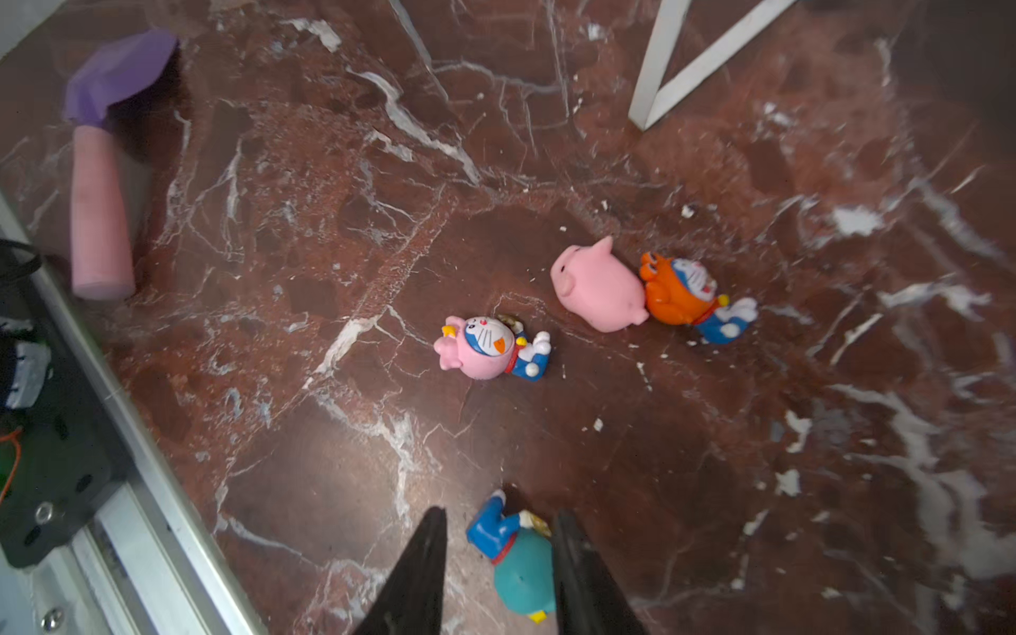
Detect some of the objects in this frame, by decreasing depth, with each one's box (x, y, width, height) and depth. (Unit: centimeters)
1. purple and pink toy: [64, 29, 113, 271], 20.8 cm
2. pink pig toy: [550, 236, 99, 97], 16.4 cm
3. pink Doraemon figurine: [433, 316, 118, 65], 16.1 cm
4. orange Doraemon figurine: [639, 252, 118, 92], 15.5 cm
5. teal Doraemon figurine: [467, 489, 89, 134], 14.8 cm

